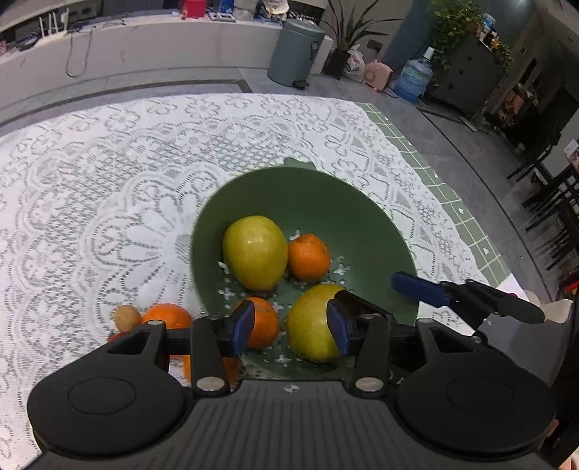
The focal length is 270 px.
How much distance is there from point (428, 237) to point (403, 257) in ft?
0.600

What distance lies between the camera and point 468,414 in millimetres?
42

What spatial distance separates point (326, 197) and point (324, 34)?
1.445 m

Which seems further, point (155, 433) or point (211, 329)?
point (211, 329)

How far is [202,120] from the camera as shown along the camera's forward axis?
0.382 metres

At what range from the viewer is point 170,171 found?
306 mm

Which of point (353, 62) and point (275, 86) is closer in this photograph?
point (275, 86)

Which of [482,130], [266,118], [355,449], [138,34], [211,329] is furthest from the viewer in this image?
[482,130]

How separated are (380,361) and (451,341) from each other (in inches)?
1.16

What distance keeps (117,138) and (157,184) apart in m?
0.125

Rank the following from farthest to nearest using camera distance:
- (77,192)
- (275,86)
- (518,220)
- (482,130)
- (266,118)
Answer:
(482,130)
(518,220)
(275,86)
(266,118)
(77,192)

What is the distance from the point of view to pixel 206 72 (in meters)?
1.278

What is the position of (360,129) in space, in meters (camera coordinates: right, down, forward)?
(0.144, -0.232, 0.512)

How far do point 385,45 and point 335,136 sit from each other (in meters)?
2.201

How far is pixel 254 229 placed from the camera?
0.733 feet

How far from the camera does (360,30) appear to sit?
1.461 metres

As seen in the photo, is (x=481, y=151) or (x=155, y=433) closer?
(x=155, y=433)

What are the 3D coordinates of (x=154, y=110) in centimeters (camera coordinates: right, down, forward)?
(-22.5, -21.7, 36.6)

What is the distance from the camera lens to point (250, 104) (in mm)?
444

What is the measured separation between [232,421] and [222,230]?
193mm

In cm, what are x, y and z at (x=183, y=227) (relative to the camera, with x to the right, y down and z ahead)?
(-11.5, -1.5, 27.2)

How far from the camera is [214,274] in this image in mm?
221

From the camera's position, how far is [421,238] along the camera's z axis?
381mm
